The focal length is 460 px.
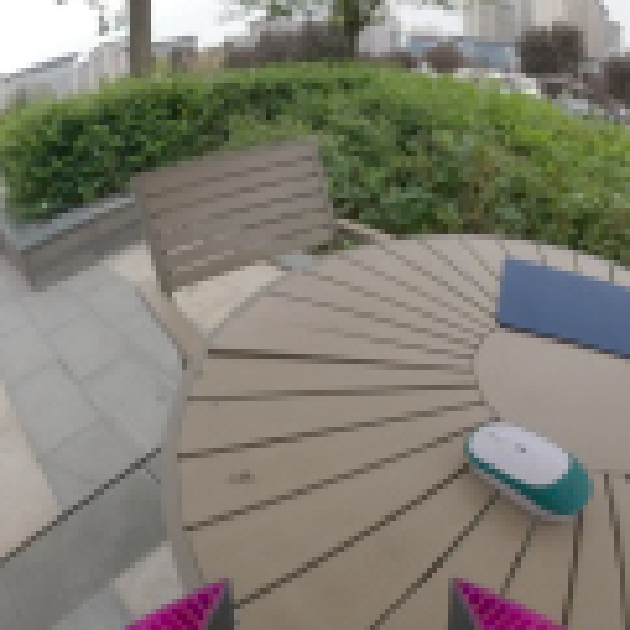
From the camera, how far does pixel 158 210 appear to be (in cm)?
97.2

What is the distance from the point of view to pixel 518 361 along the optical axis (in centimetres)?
43.9

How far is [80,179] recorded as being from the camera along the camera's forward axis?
2789 millimetres

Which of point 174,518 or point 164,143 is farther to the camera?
point 164,143

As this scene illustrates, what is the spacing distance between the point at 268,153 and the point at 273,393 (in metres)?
0.84

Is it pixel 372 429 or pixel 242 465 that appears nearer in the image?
pixel 242 465

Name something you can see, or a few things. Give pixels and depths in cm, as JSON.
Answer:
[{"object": "green hedge", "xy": [439, 137], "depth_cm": 212.3}, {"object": "wooden bench", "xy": [231, 210], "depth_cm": 105.2}, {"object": "dark blue mouse mat", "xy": [590, 315], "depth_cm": 51.4}, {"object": "round wooden slatted table", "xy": [361, 486], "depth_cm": 31.2}]

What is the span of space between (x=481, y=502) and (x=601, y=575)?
4.17 inches

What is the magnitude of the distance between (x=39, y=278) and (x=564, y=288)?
2.86m

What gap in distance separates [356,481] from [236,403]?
141 millimetres

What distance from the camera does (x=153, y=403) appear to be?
1.55 metres

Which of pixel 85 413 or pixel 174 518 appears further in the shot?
pixel 85 413

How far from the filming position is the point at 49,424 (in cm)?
146.9

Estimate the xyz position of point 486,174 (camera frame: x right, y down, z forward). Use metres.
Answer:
(0.754, -0.674, 1.910)

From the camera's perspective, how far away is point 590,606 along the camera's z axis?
205 millimetres

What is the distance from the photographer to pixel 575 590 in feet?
0.71

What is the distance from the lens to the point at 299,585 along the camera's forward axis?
245 millimetres

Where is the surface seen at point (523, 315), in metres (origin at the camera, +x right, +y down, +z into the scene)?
(0.249, -0.009, 0.512)
